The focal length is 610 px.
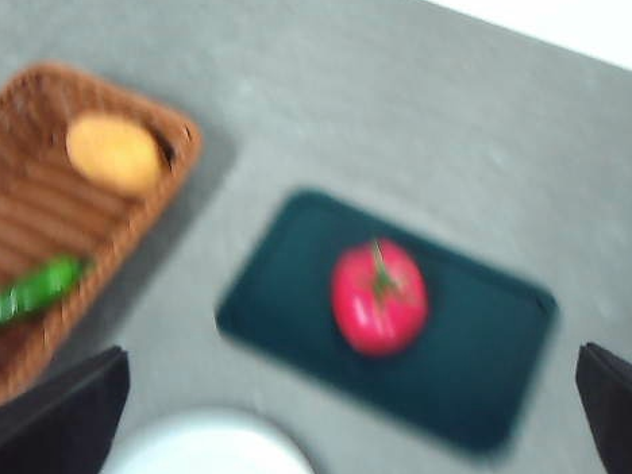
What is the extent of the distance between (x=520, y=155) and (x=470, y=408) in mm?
251

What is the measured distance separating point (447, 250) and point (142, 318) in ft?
0.893

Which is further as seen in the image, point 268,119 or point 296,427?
point 268,119

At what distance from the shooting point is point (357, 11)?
0.671m

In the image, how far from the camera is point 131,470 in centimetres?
47.4

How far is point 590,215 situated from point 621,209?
31mm

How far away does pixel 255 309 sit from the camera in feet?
1.736

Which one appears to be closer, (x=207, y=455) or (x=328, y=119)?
(x=207, y=455)

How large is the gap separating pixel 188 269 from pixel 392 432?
0.736 feet

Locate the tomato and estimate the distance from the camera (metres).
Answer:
(378,296), 0.461 metres

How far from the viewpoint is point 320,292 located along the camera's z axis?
534 mm

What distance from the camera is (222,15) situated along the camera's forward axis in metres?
0.673

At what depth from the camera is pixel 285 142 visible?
60.3cm

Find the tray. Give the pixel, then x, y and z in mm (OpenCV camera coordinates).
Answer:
(490, 362), at (145, 105, 502)

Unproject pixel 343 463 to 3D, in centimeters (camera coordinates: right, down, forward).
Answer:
(2.2, 17.6, 48.0)

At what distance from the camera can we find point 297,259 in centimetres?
54.7

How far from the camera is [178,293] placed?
0.542m

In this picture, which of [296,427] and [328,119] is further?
[328,119]

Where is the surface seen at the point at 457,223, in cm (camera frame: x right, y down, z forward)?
(13.1, -1.3, 56.0)
